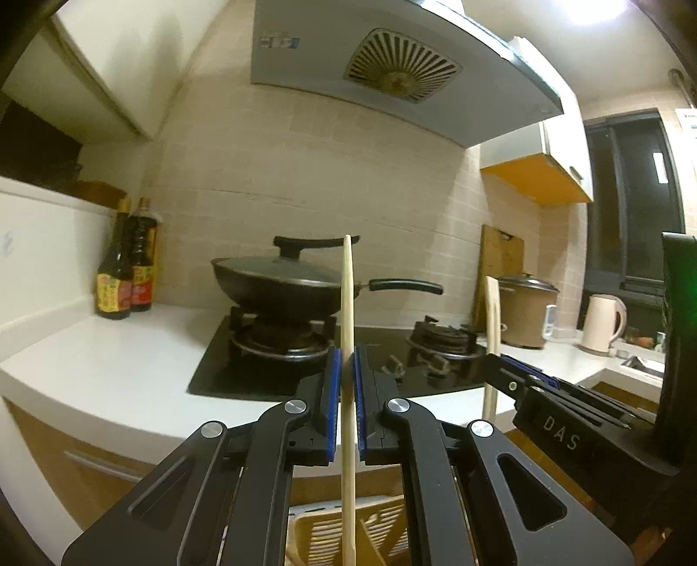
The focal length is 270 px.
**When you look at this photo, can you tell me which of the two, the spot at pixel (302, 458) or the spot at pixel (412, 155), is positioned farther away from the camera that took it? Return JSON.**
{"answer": "spot at pixel (412, 155)"}

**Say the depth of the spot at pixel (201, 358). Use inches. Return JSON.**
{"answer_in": 15.3}

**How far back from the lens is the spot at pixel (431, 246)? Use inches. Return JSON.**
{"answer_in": 37.4}

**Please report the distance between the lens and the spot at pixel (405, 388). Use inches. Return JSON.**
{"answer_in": 15.8}

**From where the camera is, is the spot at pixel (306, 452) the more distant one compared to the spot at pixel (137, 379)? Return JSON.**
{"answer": false}

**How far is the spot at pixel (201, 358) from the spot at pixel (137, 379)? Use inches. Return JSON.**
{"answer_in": 5.3}

